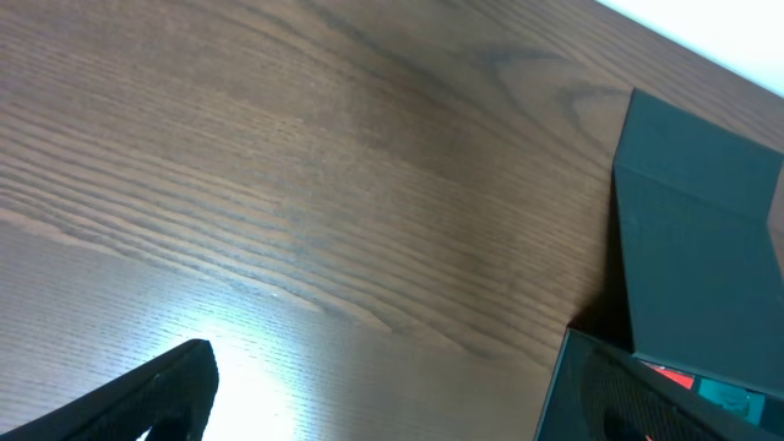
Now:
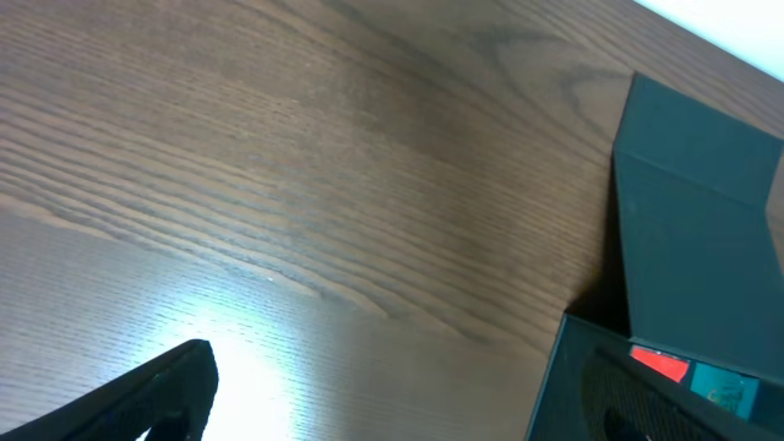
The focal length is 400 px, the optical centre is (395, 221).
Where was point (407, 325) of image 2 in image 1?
[410, 340]
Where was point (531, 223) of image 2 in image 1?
[532, 238]
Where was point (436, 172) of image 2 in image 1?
[439, 188]
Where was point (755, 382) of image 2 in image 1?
[761, 398]
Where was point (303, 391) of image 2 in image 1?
[306, 407]
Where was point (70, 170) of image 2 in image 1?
[79, 189]
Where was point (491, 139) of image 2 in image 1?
[493, 155]
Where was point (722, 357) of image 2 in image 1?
[726, 372]
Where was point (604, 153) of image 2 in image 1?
[605, 168]
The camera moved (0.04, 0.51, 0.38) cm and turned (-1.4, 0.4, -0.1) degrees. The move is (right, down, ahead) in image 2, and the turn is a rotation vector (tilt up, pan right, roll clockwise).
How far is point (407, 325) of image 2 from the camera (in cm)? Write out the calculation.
In image 1: (410, 340)
Lens distortion: small
Without the rotation = (410, 340) rotated by (1.4, -0.4, 0.1) degrees = (407, 329)
Shift in y = 329 - 325 = 4 px, too small to triangulate
Estimated depth ≈ 34.6 cm
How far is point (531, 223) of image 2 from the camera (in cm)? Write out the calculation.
In image 1: (532, 238)
Lens distortion: small
Without the rotation = (532, 238) rotated by (1.4, -0.4, 0.1) degrees = (529, 228)
Shift in y = 228 - 223 = 5 px, too small to triangulate
Estimated depth ≈ 36.6 cm
